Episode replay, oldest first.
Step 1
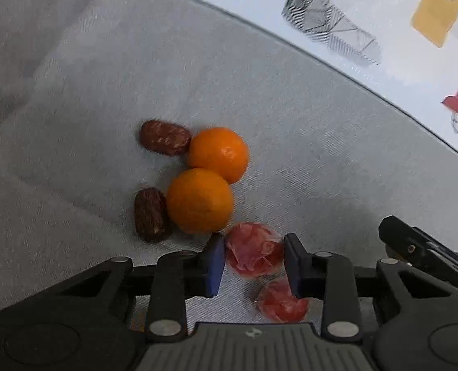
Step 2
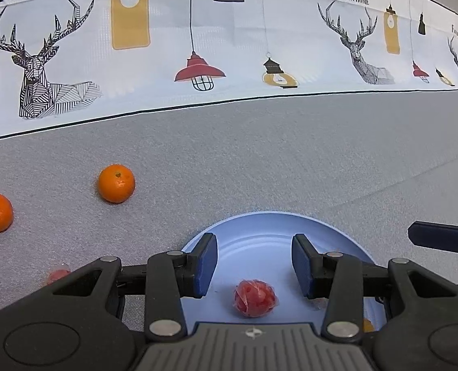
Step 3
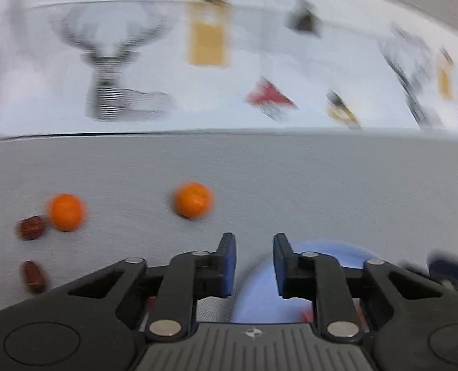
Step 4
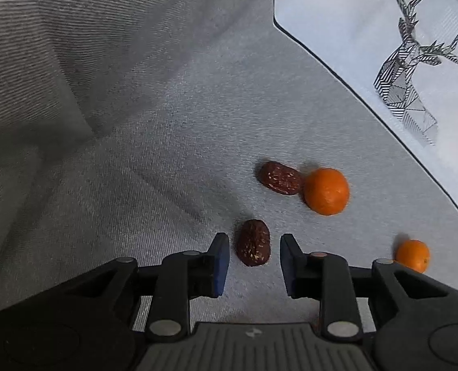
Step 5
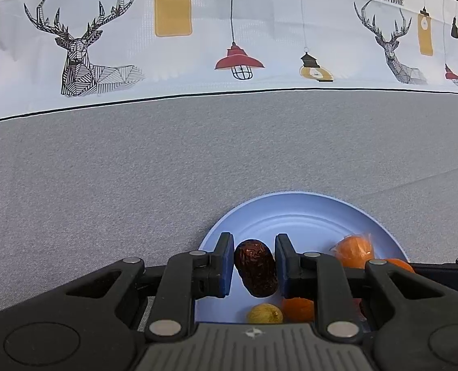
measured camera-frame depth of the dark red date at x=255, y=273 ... 14.4 cm
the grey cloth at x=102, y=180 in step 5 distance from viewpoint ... 29.6 cm
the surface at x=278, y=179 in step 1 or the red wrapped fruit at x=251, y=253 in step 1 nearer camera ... the red wrapped fruit at x=251, y=253 in step 1
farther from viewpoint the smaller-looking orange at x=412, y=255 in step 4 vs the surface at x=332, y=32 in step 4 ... the surface at x=332, y=32 in step 4
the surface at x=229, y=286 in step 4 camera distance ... 20.4 cm
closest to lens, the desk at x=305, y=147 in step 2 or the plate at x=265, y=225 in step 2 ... the plate
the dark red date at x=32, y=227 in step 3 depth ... 24.7 cm
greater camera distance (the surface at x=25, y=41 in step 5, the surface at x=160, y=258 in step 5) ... the surface at x=25, y=41 in step 5
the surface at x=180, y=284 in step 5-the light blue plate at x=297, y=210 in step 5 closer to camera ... the surface at x=180, y=284 in step 5
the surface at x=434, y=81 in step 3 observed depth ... 59.5 cm
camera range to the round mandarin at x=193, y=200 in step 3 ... 30.8 cm
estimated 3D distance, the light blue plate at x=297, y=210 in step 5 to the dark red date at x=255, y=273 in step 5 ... 15.0 cm
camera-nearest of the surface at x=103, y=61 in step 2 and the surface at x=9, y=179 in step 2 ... the surface at x=9, y=179 in step 2
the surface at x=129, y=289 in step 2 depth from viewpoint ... 9.0 cm
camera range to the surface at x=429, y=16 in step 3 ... 51.9 cm
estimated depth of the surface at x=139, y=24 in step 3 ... 40.7 cm
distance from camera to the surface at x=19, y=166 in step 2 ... 28.8 cm
